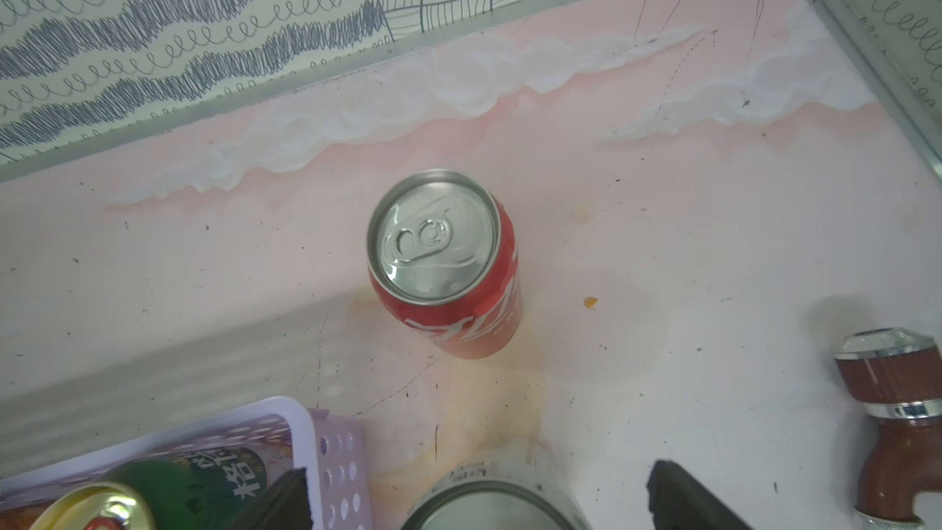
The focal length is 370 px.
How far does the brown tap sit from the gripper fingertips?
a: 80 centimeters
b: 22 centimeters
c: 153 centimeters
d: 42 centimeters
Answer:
b
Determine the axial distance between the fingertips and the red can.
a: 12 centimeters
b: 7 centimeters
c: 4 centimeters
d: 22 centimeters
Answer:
b
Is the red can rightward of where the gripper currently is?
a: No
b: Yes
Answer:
a
